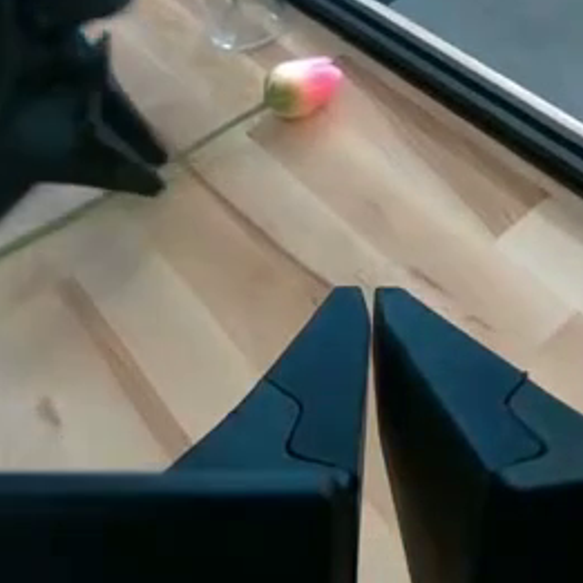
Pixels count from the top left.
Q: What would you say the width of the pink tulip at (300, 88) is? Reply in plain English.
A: The pink tulip at (300, 88): about 4.3 centimetres.
